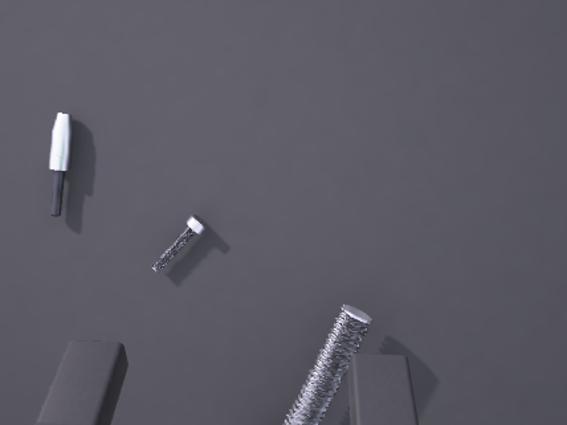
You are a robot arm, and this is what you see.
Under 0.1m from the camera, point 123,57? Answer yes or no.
No

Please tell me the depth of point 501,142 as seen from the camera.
Approximately 0.209m

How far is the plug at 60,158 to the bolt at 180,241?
Approximately 0.055m

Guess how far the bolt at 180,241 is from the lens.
Approximately 0.218m

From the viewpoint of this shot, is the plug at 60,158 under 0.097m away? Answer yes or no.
No

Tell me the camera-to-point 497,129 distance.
Approximately 0.208m

